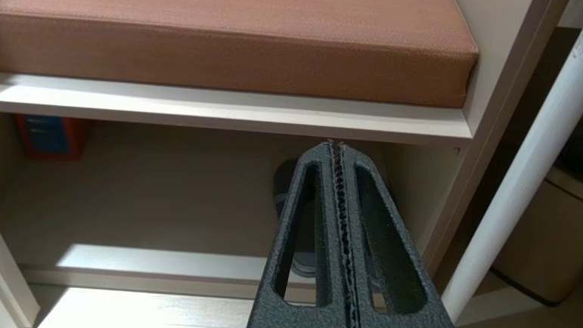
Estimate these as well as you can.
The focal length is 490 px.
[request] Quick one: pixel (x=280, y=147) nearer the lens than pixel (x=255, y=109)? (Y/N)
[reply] N
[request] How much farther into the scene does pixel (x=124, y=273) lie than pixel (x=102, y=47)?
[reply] about 23.9 centimeters
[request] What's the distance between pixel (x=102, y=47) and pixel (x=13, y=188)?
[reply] about 50.1 centimeters
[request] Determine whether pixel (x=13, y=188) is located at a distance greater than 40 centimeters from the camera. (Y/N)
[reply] Y
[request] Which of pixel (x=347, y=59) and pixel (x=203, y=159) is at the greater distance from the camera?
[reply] pixel (x=203, y=159)
